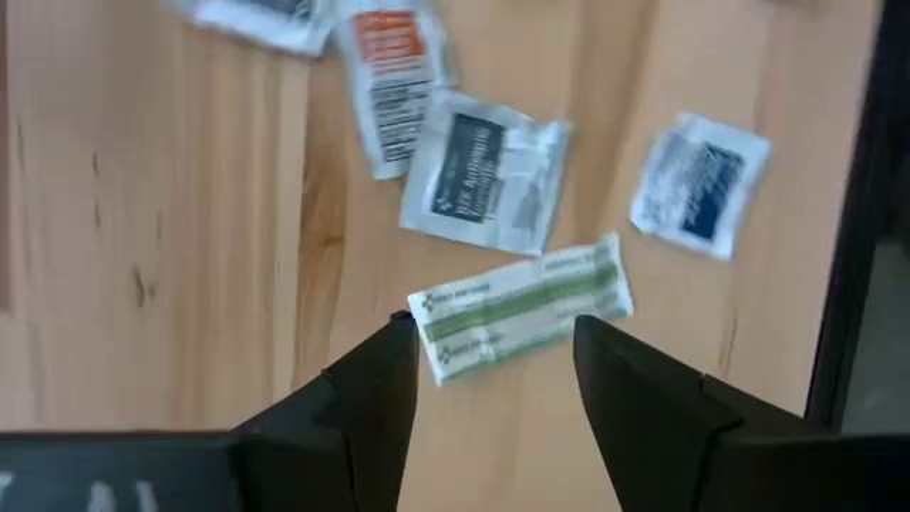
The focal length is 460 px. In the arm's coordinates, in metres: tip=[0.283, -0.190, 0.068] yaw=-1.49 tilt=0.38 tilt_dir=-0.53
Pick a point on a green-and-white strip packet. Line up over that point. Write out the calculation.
Green-and-white strip packet: at (519, 307)
Where the gripper would land: (448, 304)
Gap right in the picture ~ 0.027 m
Gap up in the picture ~ -0.002 m
Picture right, in the arm's axes = (cos(yaw), sin(yaw)) = (cos(-1.49), sin(-1.49)) = (0.081, -0.997)
Picture up, in the arm's axes = (-sin(yaw), cos(yaw)) = (0.997, 0.081)
Move = gap right * picture right + gap up * picture up = 0.027 * (0.081, -0.997) + (-0.002) * (0.997, 0.081) = (0.000, -0.027) m
Target = tip + move = (0.283, -0.190) + (0.000, -0.027) = (0.283, -0.217) m
Length of the move = sqrt(0.000**2 + (-0.027)**2) = 0.027 m
Already lined up (within 0.02 m)? 0.027 >= 0.02, so no
